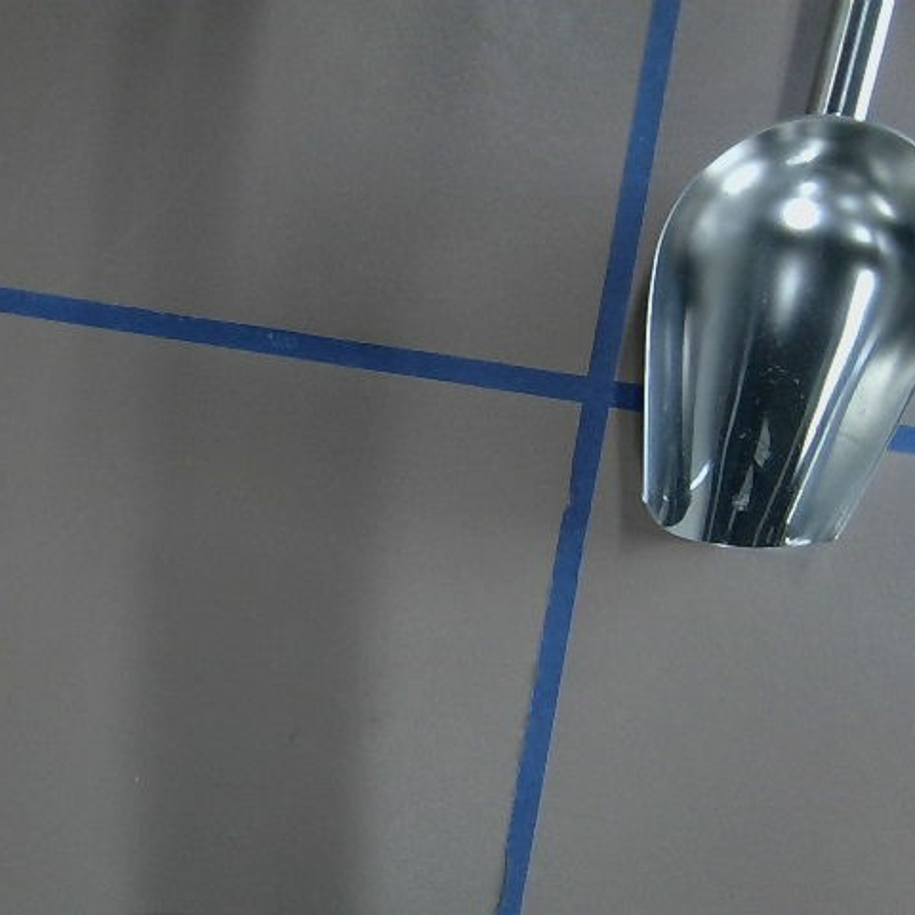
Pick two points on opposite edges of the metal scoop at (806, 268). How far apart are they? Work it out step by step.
Real size ≈ 18.8 cm
Endpoints: (711, 542), (882, 50)
Size in the image = √((882 − 711)² + (542 − 50)²) = 521 px
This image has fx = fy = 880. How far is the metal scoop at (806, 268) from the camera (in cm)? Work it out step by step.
Distance = focal length × real size / size in the image = 880 × 18.8 / 521 = 31.8 cm
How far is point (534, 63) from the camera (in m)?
0.328
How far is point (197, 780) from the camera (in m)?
0.349
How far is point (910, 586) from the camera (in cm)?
32.7
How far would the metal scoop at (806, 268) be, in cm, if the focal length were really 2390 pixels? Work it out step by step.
Distance = focal length × real size / size in the image = 2390 × 18.8 / 521 = 86.2 cm
